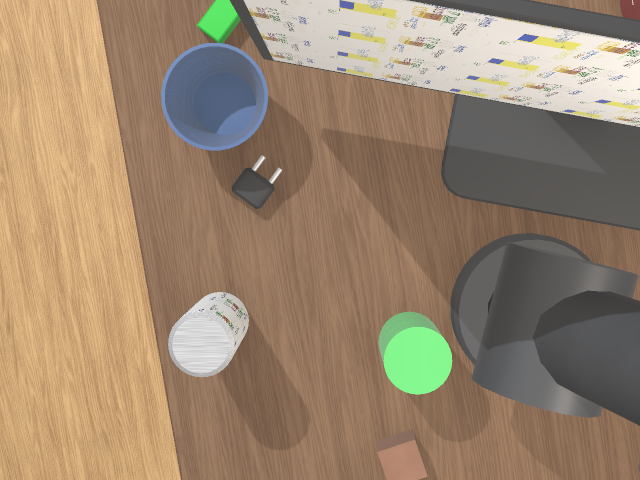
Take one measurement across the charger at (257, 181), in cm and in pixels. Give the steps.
Physical span ≈ 3.2 cm
Opposite edges: (243, 170), (272, 192)
Apparent span = sqrt((272 - 243)^2 + (192 - 170)^2) = 36 px
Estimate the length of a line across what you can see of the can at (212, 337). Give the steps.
Physical span ≈ 5.0 cm
Opposite edges: (187, 312), (231, 356)
Apparent span = sqrt((231 - 187)^2 + (356 - 312)^2) = 62 px
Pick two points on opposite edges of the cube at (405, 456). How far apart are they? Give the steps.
Physical span ≈ 3.5 cm
Opposite edges: (382, 465), (419, 452)
Apparent span = sqrt((419 - 382)^2 + (465 - 452)^2) = 39 px
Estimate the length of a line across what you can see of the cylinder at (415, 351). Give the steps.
Physical span ≈ 5.5 cm
Opposite edges: (386, 371), (440, 335)
Apparent span = sqrt((440 - 386)^2 + (371 - 335)^2) = 65 px
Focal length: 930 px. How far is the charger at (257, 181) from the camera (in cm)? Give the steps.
Distance = focal length * physical span / apparent span = 930 * 3.2 / 36 = 82.7 cm
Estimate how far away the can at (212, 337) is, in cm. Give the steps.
Distance = focal length * physical span / apparent span = 930 * 5.0 / 62 = 75.0 cm
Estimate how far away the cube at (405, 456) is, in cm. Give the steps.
Distance = focal length * physical span / apparent span = 930 * 3.5 / 39 = 83.5 cm
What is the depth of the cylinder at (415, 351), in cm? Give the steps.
Distance = focal length * physical span / apparent span = 930 * 5.5 / 65 = 78.7 cm
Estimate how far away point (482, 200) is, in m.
0.852
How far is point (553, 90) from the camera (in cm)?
62.4
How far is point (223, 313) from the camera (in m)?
0.762
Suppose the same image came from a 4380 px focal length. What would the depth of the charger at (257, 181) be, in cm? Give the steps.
Distance = focal length * physical span / apparent span = 4380 * 3.2 / 36 = 389.3 cm
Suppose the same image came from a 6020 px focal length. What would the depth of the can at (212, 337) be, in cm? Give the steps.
Distance = focal length * physical span / apparent span = 6020 * 5.0 / 62 = 485.5 cm
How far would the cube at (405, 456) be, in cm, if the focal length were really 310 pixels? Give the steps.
Distance = focal length * physical span / apparent span = 310 * 3.5 / 39 = 27.8 cm
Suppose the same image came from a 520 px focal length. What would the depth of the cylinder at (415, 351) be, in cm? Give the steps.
Distance = focal length * physical span / apparent span = 520 * 5.5 / 65 = 44.0 cm
